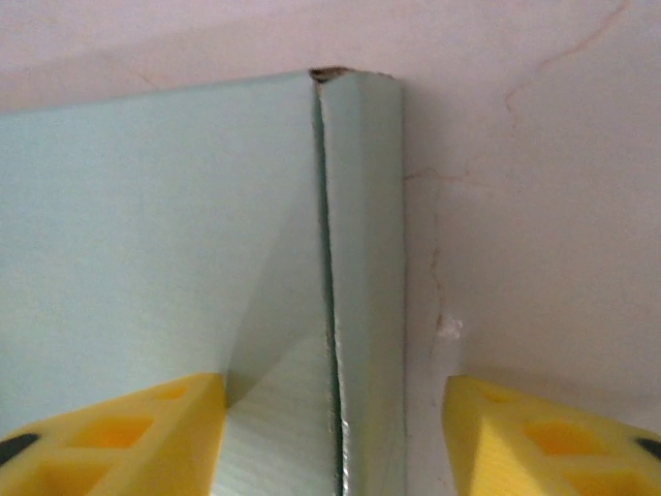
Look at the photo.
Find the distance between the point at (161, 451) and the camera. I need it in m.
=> 0.062 m
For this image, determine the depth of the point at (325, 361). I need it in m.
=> 0.080 m
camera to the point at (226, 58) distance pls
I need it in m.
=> 0.103 m
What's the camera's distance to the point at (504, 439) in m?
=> 0.064 m
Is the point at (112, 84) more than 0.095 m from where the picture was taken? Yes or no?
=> yes
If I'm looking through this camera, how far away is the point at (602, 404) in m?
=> 0.084 m
